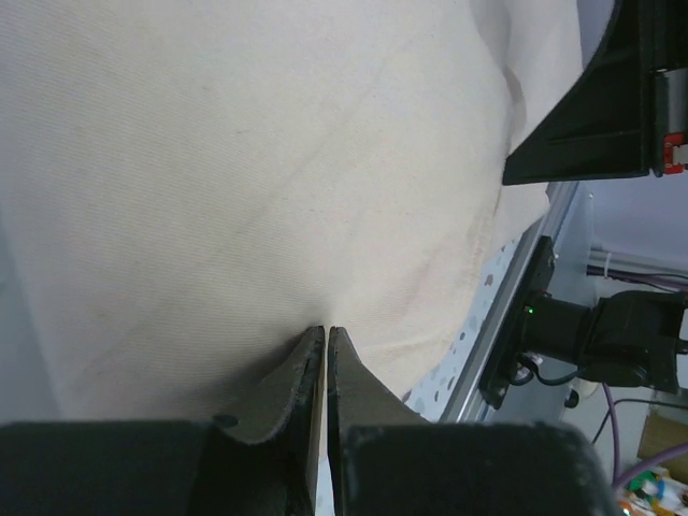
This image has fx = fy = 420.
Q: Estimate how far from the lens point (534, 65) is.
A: 32.4 centimetres from the camera.
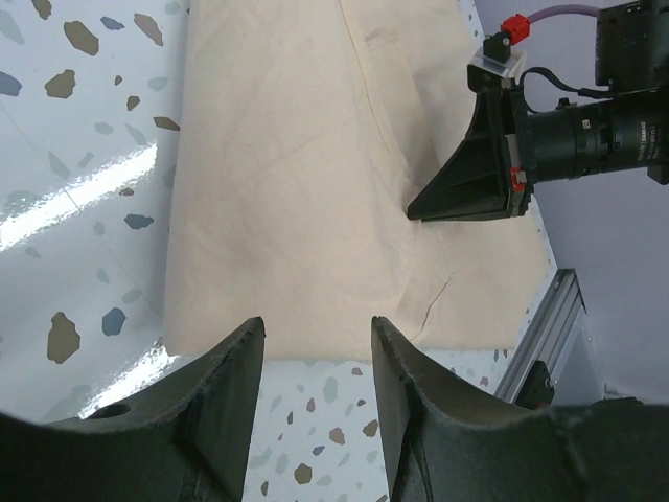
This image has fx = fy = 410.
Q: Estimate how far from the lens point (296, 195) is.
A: 26.1 centimetres from the camera.
